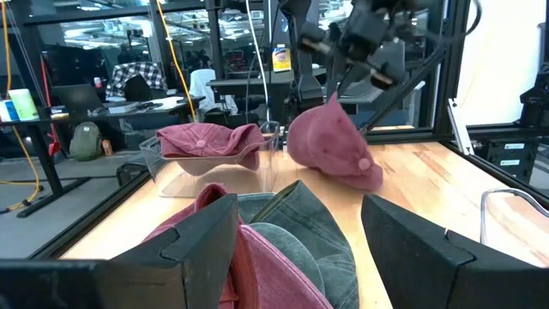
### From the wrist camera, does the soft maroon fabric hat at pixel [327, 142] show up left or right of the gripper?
right

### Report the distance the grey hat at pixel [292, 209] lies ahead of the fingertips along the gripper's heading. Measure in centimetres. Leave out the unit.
21.6

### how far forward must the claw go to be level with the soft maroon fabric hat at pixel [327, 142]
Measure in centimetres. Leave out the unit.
36.2

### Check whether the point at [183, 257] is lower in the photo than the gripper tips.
yes

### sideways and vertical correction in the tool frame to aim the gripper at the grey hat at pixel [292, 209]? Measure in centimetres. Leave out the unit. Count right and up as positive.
(0.9, -12.9)

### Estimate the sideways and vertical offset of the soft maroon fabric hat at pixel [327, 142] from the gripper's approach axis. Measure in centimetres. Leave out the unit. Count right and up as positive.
(7.4, -8.4)

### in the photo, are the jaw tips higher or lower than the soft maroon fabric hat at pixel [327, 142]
lower

